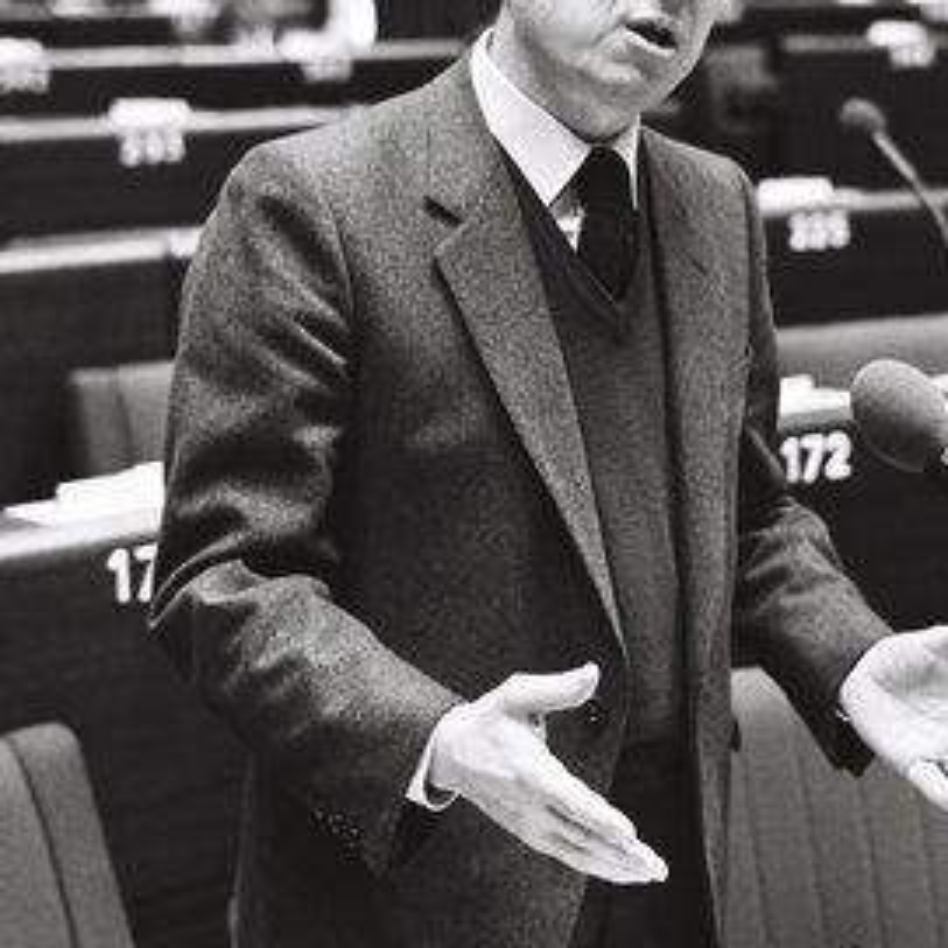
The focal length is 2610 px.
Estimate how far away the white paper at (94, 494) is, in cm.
283.2
